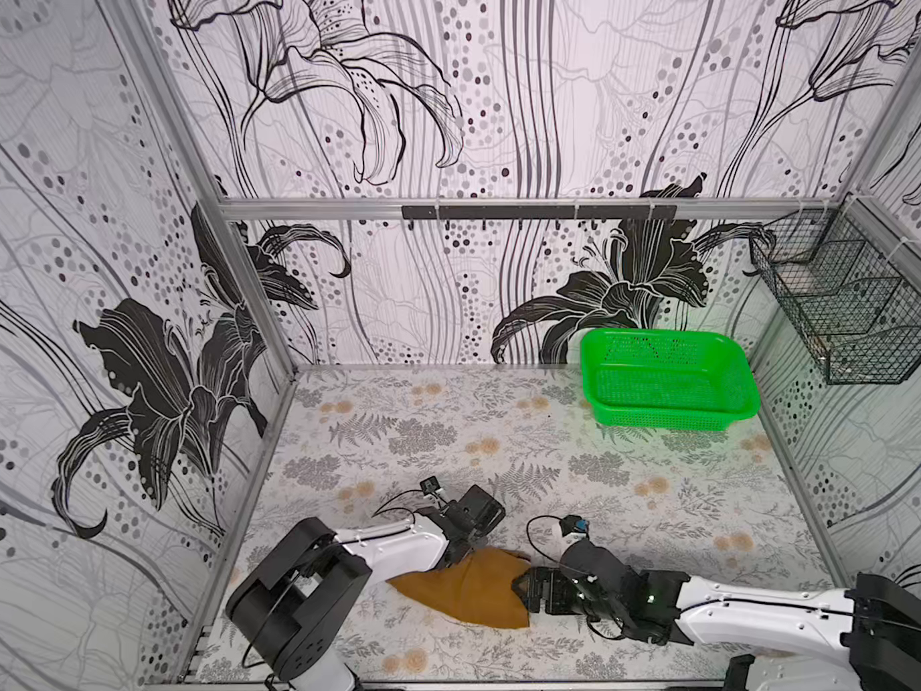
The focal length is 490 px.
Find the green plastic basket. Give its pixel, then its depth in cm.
(656, 378), 121.4 cm
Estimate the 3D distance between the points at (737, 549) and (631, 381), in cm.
45.2
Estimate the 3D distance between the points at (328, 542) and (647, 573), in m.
0.413
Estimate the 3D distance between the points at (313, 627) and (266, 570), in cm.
7.6
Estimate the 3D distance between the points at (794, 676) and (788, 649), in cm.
12.0
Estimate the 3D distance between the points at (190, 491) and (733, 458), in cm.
108.6
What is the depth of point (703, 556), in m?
0.918
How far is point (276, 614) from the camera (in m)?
0.460
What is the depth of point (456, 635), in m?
0.836
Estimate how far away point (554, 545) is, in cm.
93.4
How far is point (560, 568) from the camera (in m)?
0.656
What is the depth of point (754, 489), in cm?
101.2
